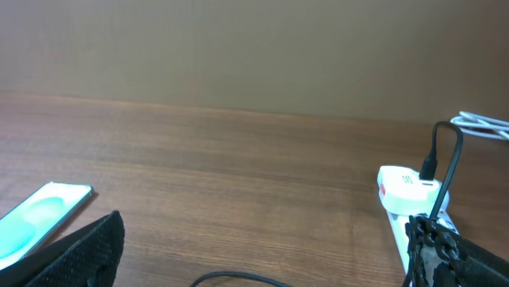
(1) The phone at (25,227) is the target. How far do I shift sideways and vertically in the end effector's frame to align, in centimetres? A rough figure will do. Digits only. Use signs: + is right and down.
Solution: (-27, 17)
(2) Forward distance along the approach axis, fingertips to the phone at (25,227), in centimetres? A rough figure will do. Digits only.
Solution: 17
